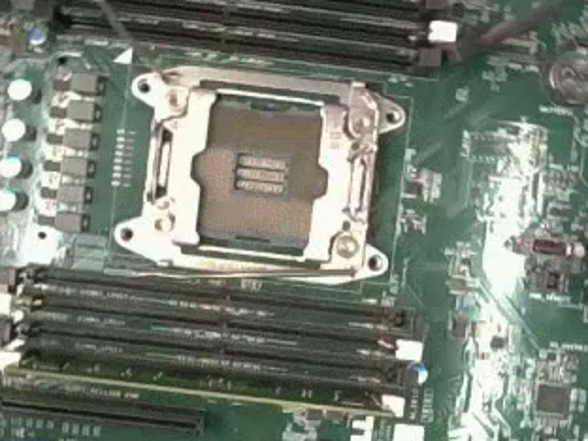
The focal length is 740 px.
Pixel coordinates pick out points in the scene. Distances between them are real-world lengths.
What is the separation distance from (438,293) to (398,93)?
7.7 cm

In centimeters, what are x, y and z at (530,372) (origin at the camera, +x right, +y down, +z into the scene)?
(9.0, 5.8, 28.7)

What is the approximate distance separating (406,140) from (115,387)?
14.5cm

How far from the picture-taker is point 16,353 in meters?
0.257

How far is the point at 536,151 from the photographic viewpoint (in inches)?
11.35

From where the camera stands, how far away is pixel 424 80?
0.938 feet

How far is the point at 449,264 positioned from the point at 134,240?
0.392 feet

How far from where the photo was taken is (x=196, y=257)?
10.94 inches

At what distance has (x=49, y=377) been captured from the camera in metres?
0.275

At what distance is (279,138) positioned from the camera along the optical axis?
10.99 inches

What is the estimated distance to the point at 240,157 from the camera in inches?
10.98

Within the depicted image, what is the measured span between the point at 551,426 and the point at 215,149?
16.6 cm

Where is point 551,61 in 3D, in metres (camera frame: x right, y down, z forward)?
(0.097, -0.060, 0.287)

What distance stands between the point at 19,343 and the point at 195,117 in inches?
4.17

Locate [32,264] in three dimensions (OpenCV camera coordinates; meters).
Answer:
(-0.097, 0.017, 0.272)

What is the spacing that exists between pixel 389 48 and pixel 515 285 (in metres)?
0.102

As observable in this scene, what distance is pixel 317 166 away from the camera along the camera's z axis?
0.279 metres

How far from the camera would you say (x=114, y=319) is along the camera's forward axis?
0.276m
